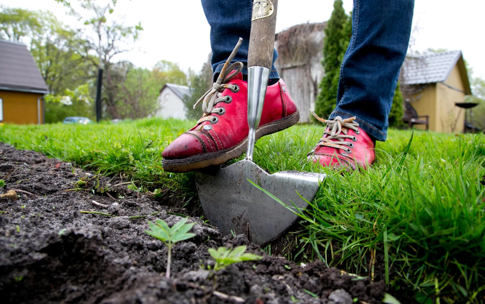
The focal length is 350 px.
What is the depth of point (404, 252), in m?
0.394
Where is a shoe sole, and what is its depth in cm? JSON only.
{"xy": [227, 152], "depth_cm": 58.8}
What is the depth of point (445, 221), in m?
0.378
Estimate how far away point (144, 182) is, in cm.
66.4
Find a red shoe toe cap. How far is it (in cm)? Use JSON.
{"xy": [183, 147], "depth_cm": 54.8}
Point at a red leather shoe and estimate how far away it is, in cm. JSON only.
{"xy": [228, 124], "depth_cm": 60.8}
